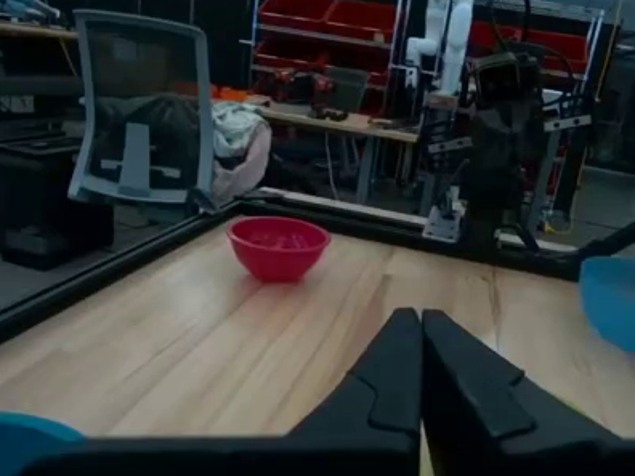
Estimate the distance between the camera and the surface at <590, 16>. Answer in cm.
~385cm
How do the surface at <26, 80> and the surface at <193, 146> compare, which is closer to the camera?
the surface at <193, 146>
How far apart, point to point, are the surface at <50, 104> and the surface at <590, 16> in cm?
~397cm
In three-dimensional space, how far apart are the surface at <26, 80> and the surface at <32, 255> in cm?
~124cm
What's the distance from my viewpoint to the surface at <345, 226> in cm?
~80cm
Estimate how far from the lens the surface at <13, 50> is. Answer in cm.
~352cm
